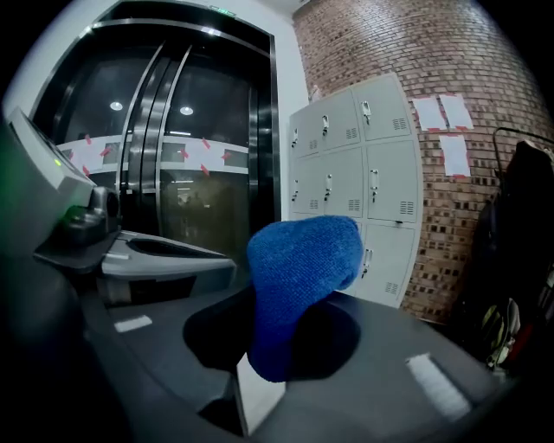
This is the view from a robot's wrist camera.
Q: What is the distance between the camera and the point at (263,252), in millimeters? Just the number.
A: 83
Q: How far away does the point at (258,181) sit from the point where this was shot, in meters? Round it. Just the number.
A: 1.18
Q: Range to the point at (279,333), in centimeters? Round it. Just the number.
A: 6
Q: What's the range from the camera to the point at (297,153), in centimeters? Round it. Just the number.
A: 100
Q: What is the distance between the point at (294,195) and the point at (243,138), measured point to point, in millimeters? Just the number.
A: 680
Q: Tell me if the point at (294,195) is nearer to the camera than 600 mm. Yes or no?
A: no
